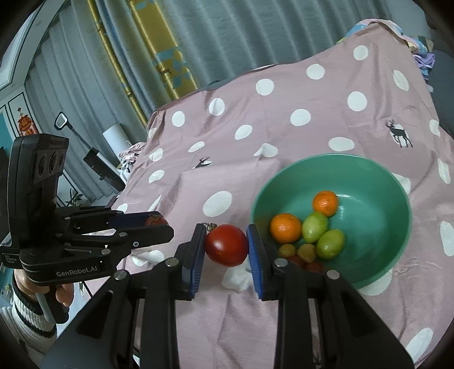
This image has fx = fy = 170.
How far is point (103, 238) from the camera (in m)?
0.10
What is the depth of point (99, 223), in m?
0.14
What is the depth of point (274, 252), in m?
0.09
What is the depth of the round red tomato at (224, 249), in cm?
10.8
